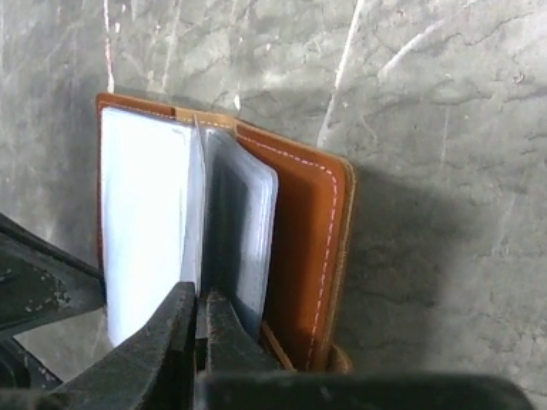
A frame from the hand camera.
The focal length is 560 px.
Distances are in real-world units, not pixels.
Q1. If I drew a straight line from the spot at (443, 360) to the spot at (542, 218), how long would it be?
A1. around 4.1 cm

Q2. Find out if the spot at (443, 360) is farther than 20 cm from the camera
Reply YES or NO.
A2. NO

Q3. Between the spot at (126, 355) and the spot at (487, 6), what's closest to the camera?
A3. the spot at (126, 355)

